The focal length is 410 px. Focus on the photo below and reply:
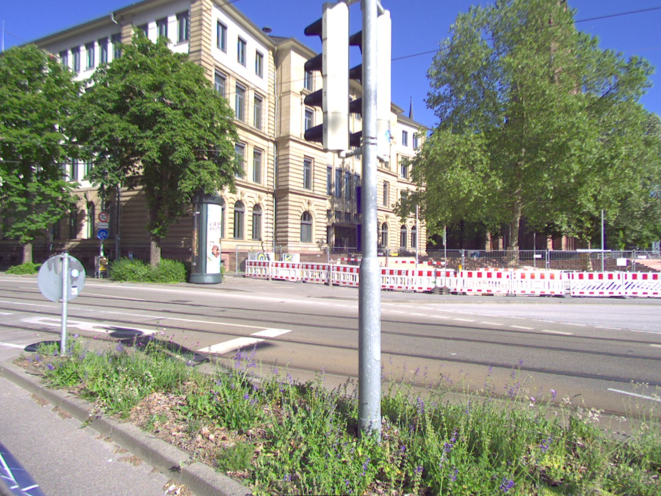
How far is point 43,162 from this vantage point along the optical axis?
28761 millimetres

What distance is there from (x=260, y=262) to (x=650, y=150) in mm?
27745

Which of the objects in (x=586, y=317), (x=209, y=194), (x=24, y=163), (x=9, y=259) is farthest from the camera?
(x=9, y=259)

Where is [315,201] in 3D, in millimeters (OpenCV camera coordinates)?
(-1436, -4237, 38294)

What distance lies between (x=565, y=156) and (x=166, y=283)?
2519 cm

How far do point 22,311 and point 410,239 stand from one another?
49841 millimetres

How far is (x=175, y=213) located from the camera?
2222 centimetres

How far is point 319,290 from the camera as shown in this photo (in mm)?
19322

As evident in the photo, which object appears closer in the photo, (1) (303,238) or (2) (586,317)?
(2) (586,317)

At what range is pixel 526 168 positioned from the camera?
28.2 m

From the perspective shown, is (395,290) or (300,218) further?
(300,218)

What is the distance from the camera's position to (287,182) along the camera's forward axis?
1394 inches

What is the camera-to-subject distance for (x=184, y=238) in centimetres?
2833

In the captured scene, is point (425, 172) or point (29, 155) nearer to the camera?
point (29, 155)

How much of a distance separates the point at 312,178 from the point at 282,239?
6.63m

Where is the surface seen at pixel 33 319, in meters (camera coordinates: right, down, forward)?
(-6.66, 1.56, 9.12)

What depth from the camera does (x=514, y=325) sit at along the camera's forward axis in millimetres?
9432

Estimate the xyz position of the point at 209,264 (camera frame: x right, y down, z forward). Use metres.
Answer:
(-6.12, 0.79, 20.71)

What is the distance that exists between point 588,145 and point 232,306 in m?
24.6

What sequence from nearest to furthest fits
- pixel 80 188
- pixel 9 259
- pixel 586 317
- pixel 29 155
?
pixel 586 317, pixel 29 155, pixel 80 188, pixel 9 259

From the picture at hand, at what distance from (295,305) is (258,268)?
1209cm

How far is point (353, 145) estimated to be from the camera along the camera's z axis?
2.99 metres

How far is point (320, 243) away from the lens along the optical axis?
38856 mm
